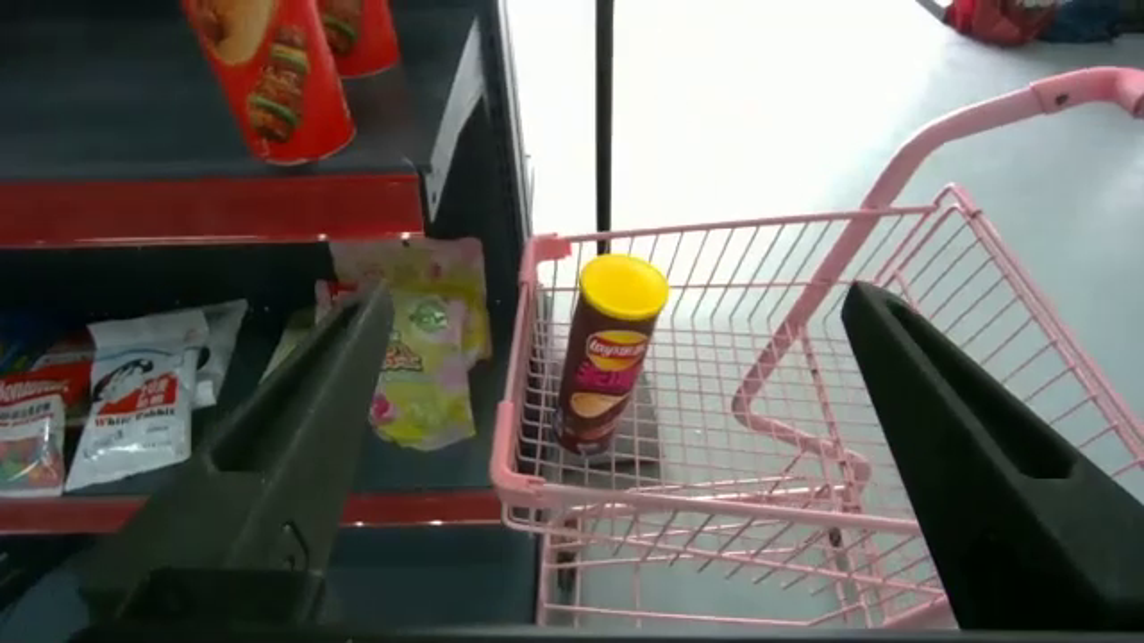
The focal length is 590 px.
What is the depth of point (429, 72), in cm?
45.3
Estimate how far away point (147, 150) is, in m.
0.38
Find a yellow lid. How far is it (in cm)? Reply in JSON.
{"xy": [621, 279], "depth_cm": 45.8}
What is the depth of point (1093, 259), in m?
1.84
